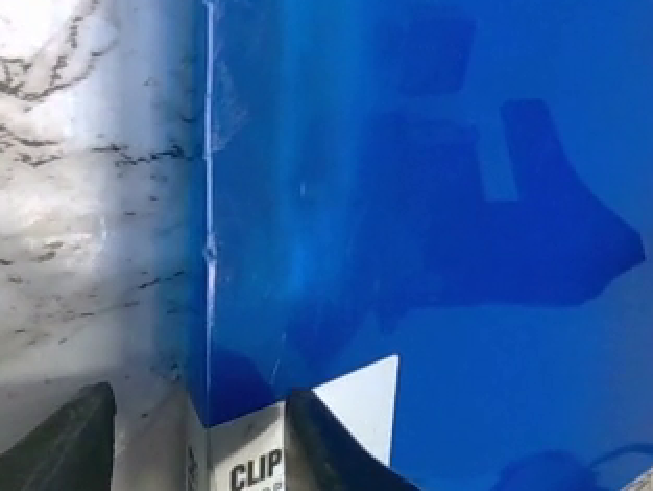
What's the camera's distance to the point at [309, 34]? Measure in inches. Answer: Approx. 5.8 inches
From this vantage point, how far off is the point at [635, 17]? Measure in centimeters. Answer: Approx. 23.1 centimeters
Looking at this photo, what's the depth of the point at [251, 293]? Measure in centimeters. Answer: Approx. 15.0 centimeters
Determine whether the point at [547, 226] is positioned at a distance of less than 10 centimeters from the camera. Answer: No
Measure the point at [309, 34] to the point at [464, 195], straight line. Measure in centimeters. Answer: Approx. 6.4 centimeters
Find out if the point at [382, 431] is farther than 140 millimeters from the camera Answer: Yes
